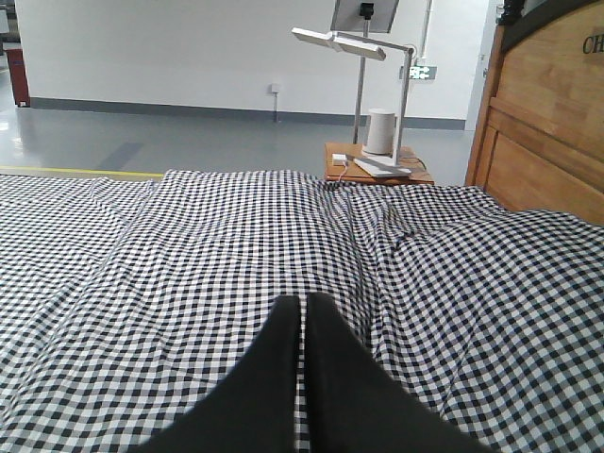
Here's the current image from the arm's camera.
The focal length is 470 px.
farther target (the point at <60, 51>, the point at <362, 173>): The point at <60, 51>
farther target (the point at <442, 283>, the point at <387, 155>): The point at <387, 155>
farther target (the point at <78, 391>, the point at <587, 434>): The point at <78, 391>
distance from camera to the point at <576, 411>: 21.2 in
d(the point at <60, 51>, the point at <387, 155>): 139.7 in
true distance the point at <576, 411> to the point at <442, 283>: 13.1 in
